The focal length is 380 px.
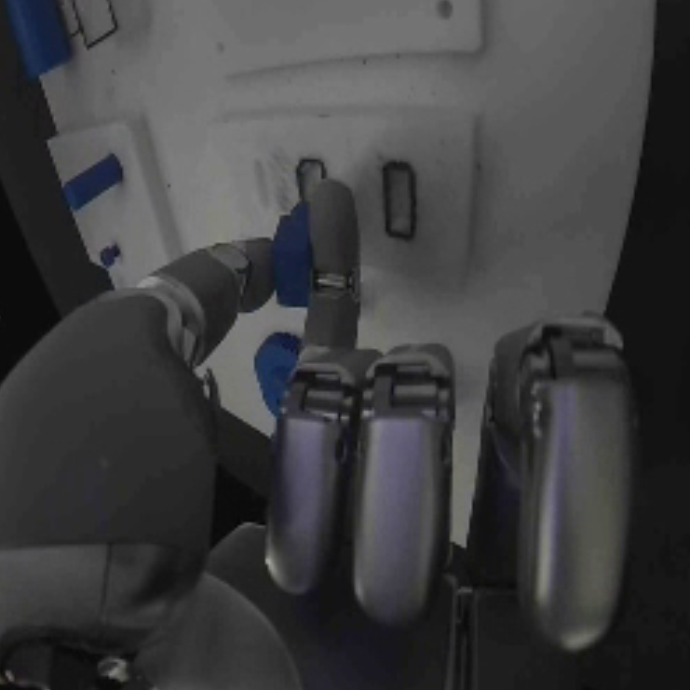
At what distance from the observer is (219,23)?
0.127 metres

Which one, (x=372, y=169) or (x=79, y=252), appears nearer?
(x=372, y=169)

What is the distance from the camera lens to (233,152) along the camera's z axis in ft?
0.529

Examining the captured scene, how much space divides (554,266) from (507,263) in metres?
0.017

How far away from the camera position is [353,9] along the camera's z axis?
0.104 m

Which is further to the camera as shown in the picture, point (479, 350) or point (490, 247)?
point (479, 350)

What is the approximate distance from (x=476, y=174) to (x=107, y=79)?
0.728 ft

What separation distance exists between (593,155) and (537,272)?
39 mm

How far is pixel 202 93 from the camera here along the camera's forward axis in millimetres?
161

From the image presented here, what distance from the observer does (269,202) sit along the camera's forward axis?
0.550 feet

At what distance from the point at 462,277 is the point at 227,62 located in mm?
116

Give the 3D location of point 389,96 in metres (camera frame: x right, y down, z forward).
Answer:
(0.018, -0.068, 0.123)

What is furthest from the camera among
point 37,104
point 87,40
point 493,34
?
point 37,104

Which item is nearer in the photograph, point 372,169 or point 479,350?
point 372,169

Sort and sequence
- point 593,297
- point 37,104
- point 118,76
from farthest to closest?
point 37,104
point 118,76
point 593,297

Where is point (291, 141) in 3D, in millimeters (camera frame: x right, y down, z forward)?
(-19, -65, 143)

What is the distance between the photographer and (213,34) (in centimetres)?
13.1

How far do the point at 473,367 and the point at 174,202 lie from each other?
0.190 meters

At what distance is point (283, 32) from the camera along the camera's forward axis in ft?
0.387

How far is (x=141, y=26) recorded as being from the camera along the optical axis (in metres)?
0.150

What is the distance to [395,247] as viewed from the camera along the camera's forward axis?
0.482 ft

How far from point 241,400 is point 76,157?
210 mm

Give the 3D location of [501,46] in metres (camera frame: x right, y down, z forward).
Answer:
(0.050, -0.068, 0.097)
